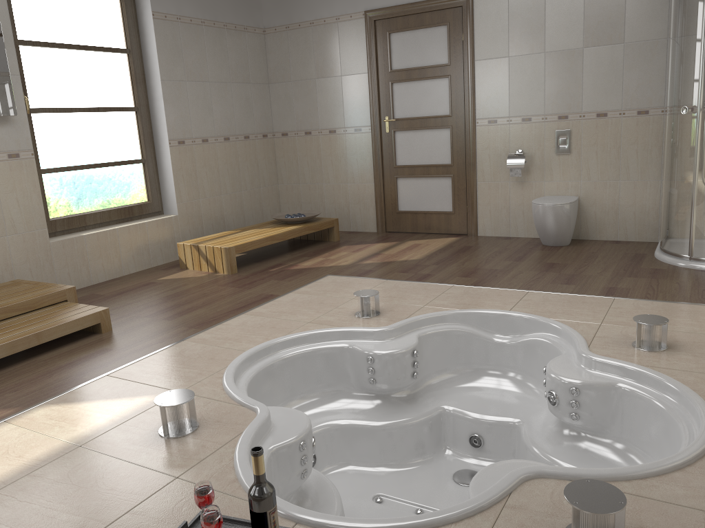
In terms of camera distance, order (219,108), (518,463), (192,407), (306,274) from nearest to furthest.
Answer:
1. (518,463)
2. (192,407)
3. (306,274)
4. (219,108)

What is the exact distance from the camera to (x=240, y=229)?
5639 millimetres

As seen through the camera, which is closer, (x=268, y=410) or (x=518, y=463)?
(x=518, y=463)

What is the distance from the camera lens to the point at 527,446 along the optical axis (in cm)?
284

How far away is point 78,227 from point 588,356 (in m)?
3.94

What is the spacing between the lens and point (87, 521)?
5.93 feet

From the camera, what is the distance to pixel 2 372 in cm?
306

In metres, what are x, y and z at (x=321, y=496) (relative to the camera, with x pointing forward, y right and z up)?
(2.52, -0.13, -0.96)

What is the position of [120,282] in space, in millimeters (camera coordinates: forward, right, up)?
(4797, -1820, -149)

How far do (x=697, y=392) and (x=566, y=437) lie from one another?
0.63 meters

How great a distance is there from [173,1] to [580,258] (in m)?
4.04

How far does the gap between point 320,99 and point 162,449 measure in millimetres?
4701

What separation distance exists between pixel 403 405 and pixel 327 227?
282cm

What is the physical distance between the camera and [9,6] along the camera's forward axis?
4.28 m

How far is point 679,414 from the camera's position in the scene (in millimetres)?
2292

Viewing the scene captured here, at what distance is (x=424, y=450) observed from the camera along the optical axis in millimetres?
3168

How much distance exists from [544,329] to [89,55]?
4055 mm

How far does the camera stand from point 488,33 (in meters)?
5.26

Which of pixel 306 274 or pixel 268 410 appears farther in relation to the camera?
pixel 306 274

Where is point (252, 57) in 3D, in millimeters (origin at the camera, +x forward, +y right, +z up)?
(6266, -1028, 2123)

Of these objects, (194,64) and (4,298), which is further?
(194,64)

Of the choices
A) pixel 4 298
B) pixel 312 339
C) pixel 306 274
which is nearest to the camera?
pixel 312 339

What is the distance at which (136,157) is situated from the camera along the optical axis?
532 cm
